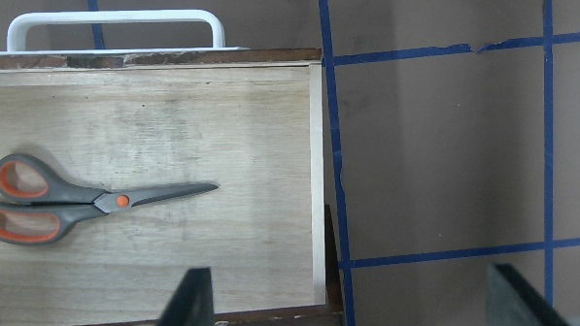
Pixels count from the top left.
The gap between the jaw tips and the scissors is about 31.5 cm.
